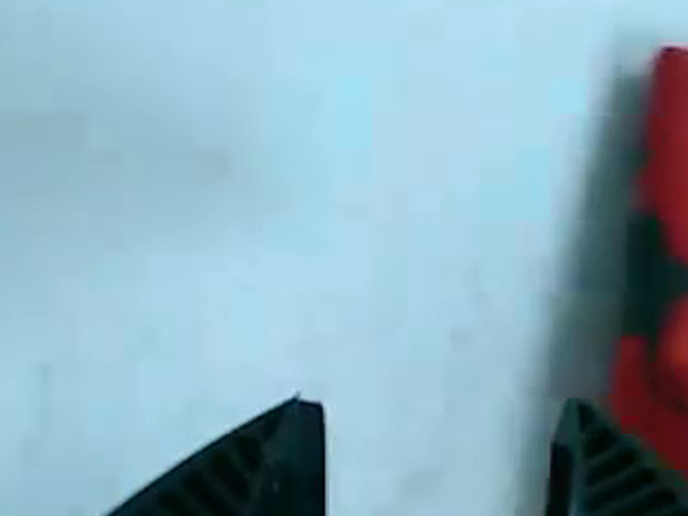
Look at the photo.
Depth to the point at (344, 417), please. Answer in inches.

7.8

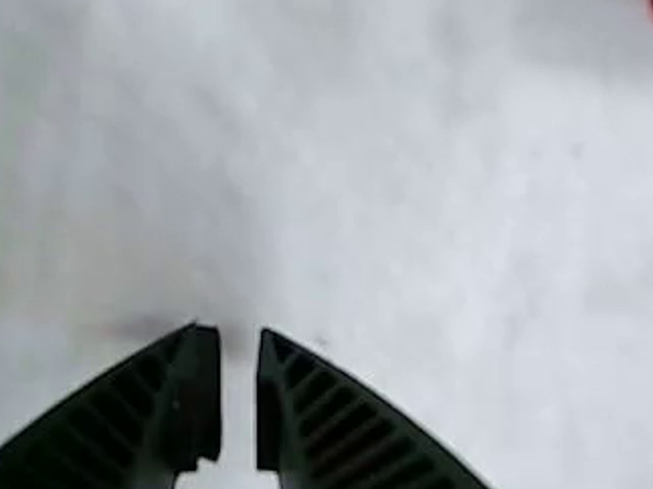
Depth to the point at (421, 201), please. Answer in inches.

4.8

